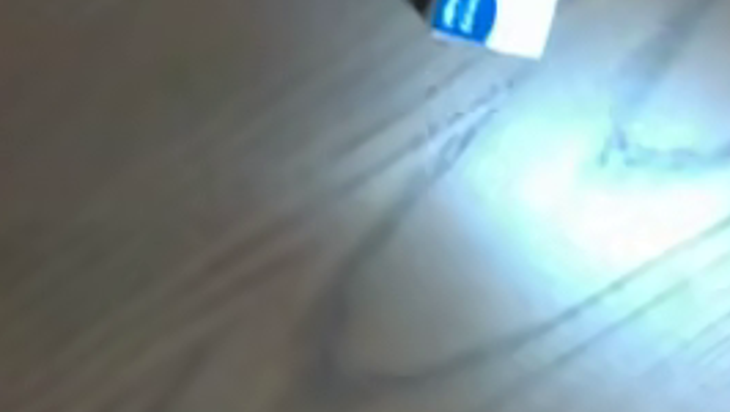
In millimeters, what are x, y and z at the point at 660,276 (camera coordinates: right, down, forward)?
(92, 22, 269)

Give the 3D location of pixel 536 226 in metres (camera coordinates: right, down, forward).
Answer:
(0.051, 0.006, 0.259)

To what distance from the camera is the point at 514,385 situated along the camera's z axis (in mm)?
280

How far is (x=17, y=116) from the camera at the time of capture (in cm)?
23.6

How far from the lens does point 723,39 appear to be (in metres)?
0.240

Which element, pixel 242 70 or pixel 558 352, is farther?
pixel 558 352

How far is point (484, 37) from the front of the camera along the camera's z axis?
0.725 feet

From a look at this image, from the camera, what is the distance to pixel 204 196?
0.812 feet

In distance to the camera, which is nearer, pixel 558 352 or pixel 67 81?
pixel 67 81

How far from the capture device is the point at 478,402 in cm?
28.1

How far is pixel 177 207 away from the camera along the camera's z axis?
9.78 inches

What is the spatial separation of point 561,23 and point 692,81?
0.044 metres

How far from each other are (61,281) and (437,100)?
0.111 meters

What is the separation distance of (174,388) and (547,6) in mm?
151

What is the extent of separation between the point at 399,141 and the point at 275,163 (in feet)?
0.109

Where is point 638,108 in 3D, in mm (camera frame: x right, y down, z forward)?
(78, -28, 246)

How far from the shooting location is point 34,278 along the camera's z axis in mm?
254

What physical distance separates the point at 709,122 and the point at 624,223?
39 millimetres

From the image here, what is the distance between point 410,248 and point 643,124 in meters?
0.076

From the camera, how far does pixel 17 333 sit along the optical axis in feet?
0.851
